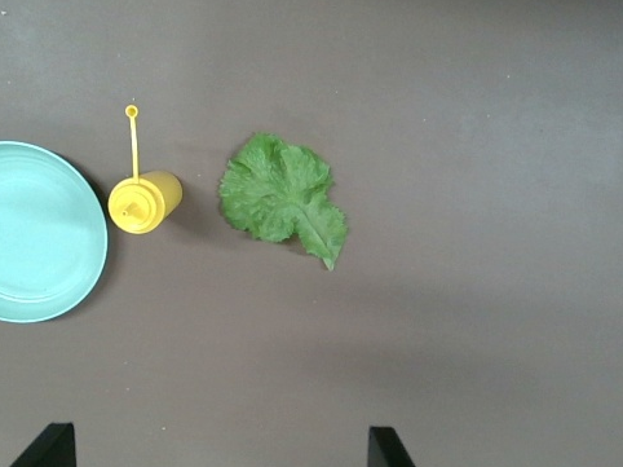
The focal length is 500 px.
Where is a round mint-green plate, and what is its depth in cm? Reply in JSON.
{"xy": [13, 221], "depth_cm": 55.2}
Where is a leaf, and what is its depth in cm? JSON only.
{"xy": [274, 185], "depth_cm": 53.4}
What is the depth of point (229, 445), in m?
0.618
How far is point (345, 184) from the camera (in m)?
0.557
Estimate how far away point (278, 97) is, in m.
0.539
